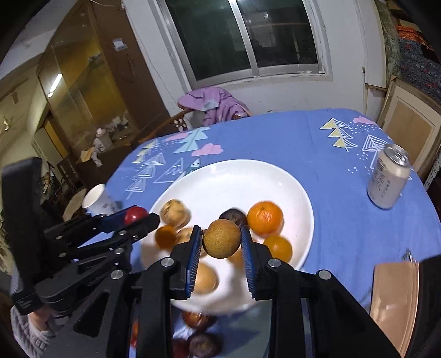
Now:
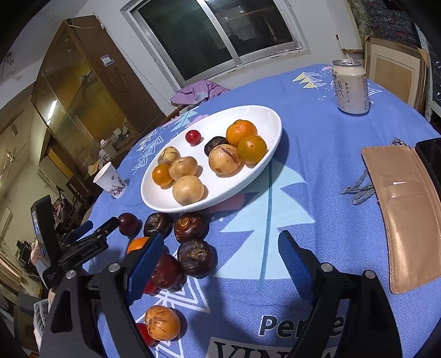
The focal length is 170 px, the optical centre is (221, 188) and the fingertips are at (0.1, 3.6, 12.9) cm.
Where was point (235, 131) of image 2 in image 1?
[261, 219]
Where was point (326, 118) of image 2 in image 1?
[352, 203]
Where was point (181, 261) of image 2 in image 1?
[191, 349]
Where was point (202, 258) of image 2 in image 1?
[209, 351]
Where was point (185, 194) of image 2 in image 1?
[196, 288]
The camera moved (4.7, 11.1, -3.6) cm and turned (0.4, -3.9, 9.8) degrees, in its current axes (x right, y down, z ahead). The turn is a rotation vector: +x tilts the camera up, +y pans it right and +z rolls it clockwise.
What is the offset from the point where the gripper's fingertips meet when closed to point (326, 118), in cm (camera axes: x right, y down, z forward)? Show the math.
Match in image 1: (352, 203)
Lens distortion: too large to triangulate
Depth ≈ 23.0 cm
Right of the camera ≈ 17.8 cm
Down from the camera ≈ -11.9 cm
Offset = (right, down, depth) − fingertips = (17.8, -11.9, 23.0) − (0.1, 3.6, 12.9) = (17.7, -15.5, 10.1) cm
Would the fingertips close on that exact spot? no
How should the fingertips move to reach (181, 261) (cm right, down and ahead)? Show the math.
Match in image 1: (191, 349)
Lens distortion: too large to triangulate
Depth ≈ 15.9 cm
Right of the camera ≈ -4.1 cm
Down from the camera ≈ 7.5 cm
Offset = (right, down, depth) − fingertips = (-4.1, 7.5, 15.9) − (0.1, 3.6, 12.9) = (-4.2, 3.9, 3.0) cm
Would the fingertips close on that exact spot? no
